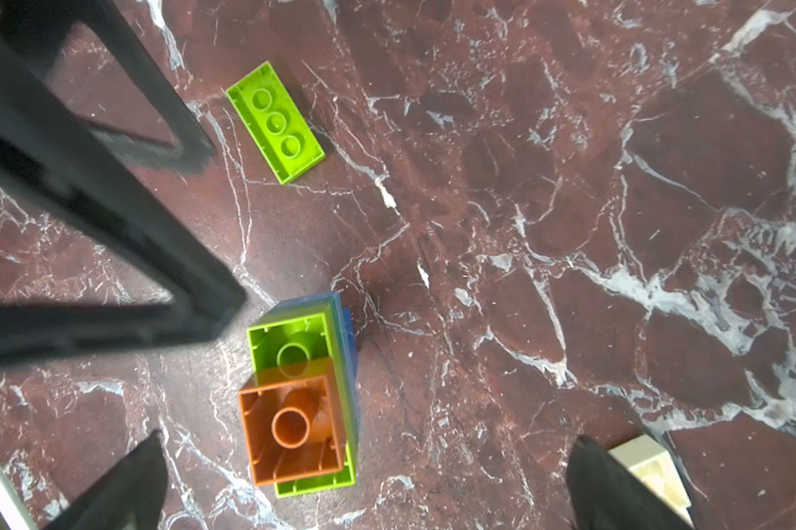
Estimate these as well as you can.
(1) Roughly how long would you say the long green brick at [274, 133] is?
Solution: close to 2.6 in
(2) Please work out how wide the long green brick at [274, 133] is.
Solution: Something like 1.3 in.
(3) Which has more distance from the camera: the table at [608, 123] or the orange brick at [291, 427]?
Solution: It would be the table.
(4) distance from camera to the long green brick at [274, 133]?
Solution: Around 9.7 in.
